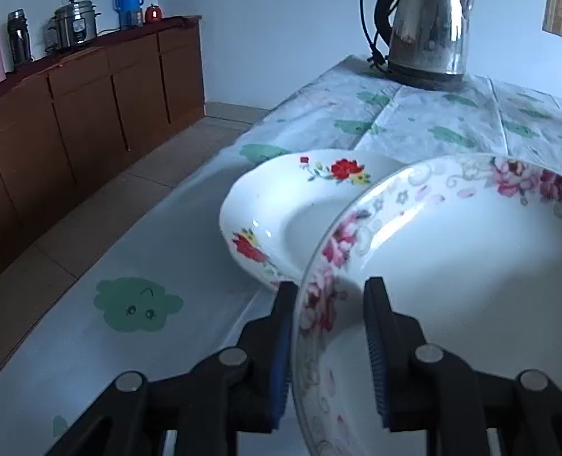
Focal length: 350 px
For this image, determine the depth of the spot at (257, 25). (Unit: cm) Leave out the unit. 191.5
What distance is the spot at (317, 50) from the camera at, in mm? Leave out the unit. 1858
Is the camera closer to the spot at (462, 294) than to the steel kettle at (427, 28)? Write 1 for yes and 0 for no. 1
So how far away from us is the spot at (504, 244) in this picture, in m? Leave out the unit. 0.141
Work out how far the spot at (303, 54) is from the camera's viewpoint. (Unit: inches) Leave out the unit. 75.3
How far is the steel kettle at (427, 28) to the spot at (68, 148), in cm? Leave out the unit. 171.6
